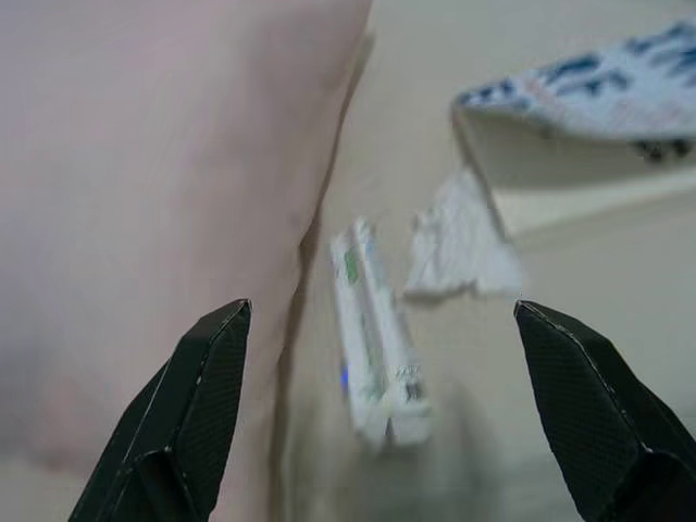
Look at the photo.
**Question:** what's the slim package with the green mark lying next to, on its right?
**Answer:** a crumpled white tissue

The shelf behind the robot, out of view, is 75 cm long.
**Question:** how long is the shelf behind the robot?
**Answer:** The shelf behind the robot is 75 cm long.

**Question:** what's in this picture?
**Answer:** A blurry wrist-camera view of two dark gripper fingers over a pale surface, with a slim white package, a crumpled white tissue, a blue-and-white patterned item and a large pale pink soft surface on the left.

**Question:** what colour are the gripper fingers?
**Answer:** black or very dark green

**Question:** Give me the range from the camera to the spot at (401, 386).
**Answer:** 231 millimeters

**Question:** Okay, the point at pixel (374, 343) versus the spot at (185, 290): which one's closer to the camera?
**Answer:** the spot at (185, 290)

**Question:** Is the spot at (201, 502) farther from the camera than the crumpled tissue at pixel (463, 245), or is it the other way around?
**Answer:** the crumpled tissue at pixel (463, 245)

